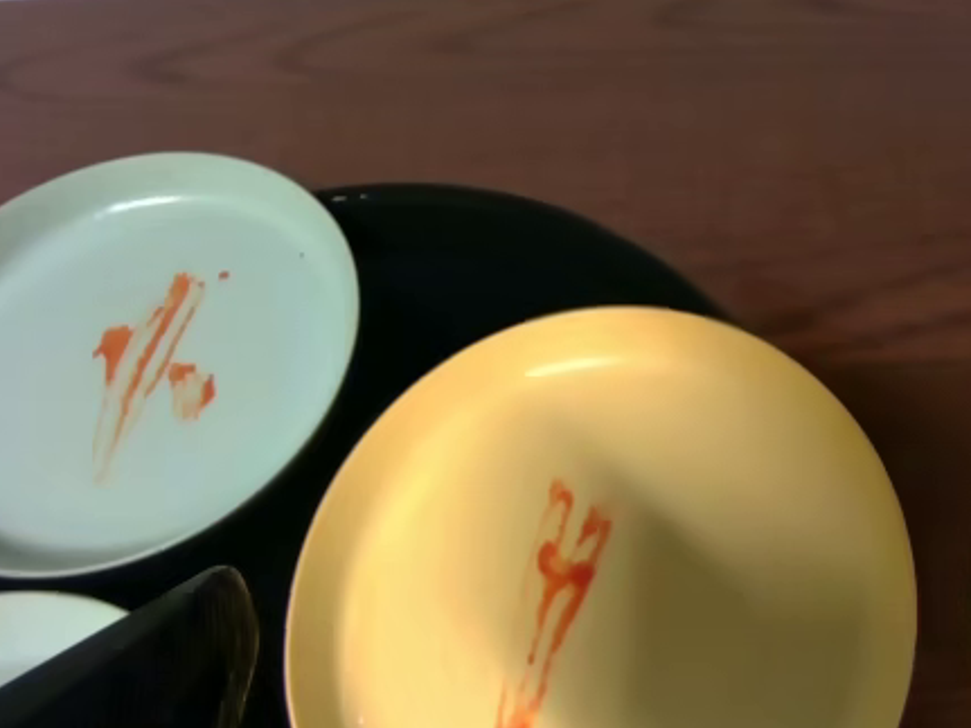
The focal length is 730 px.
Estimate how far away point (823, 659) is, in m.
0.203
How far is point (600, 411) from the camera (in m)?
0.259
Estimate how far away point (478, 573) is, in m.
0.234
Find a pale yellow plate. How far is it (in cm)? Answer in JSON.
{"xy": [620, 476], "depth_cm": 24.7}
